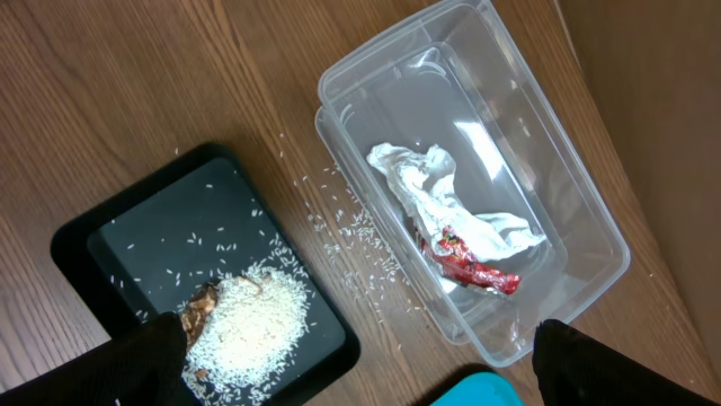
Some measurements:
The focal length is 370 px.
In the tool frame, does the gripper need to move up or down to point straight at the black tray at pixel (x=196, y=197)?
In the end effector's frame, the vertical direction toward the black tray at pixel (x=196, y=197) is down.
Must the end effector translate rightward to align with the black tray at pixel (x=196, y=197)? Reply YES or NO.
NO.
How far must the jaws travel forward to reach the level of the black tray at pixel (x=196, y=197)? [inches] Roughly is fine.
The approach-axis offset between the TCP and the black tray at pixel (x=196, y=197) is 11 in.
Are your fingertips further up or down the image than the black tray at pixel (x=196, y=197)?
In the image, the fingertips appear further down.
